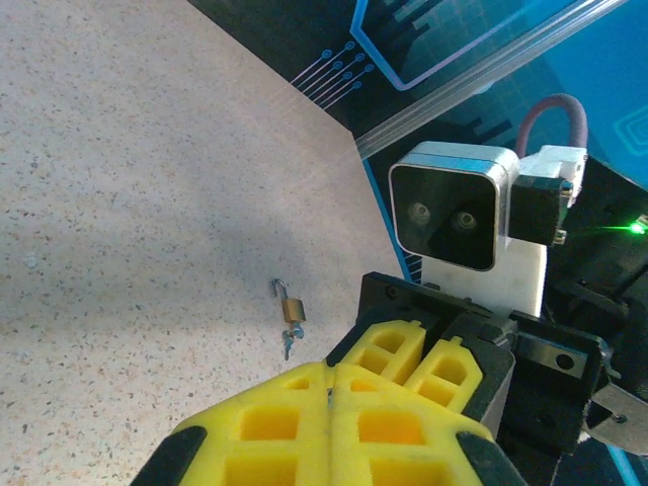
### What's the z-distance of the spot at pixel (149,156) from the camera? Roughly is fine.
35 centimeters

### The spot at pixel (632,458) to the spot at pixel (34,410), how far? Roughly is fine.
76 centimeters

### What depth would a depth sensor at the camera report for the spot at pixel (632,458)? Roughly is fine.
59 centimeters

